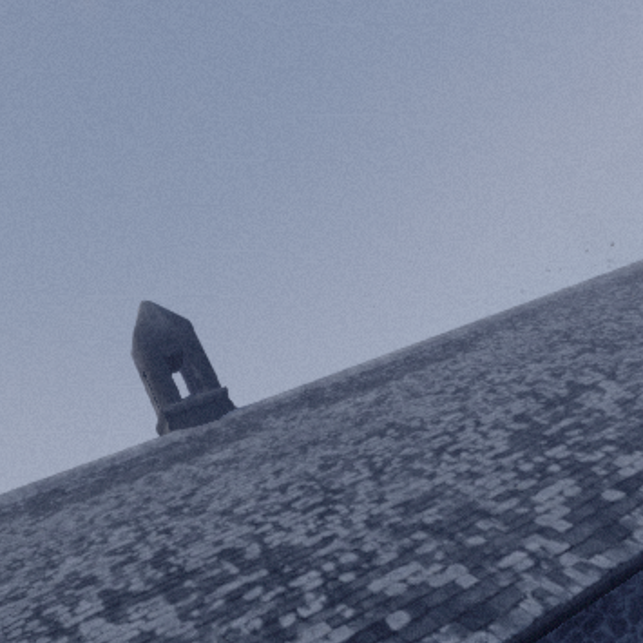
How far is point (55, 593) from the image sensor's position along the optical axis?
8.81 meters

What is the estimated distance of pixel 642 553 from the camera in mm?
8488

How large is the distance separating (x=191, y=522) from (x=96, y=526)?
6.50 ft

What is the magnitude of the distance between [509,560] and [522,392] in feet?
20.0

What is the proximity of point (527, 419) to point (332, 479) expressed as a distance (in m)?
4.48

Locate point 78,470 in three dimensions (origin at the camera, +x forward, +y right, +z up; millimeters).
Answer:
(12711, -5705, -3525)

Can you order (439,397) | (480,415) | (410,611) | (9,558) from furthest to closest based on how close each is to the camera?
(439,397)
(480,415)
(9,558)
(410,611)

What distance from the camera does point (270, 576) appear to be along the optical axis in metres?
8.73

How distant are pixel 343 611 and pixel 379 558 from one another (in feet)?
4.11

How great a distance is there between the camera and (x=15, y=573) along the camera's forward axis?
9.45m

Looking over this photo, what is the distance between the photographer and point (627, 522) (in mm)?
9189

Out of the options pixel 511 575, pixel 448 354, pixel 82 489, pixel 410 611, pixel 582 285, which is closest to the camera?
pixel 410 611

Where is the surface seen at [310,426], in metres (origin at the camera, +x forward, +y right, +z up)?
(14.03, -0.33, -2.66)

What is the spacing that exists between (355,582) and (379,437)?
476cm

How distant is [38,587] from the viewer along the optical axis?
899 centimetres

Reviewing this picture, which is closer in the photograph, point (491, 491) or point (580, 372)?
point (491, 491)

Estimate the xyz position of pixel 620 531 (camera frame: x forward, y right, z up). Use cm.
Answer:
(900, 444, -324)

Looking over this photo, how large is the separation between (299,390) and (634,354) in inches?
329

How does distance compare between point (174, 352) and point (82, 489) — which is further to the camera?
point (174, 352)

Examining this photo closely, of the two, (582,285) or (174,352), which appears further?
(582,285)

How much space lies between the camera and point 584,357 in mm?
15519

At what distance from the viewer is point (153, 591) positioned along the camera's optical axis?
8.65 m

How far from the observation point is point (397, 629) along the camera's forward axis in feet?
24.6
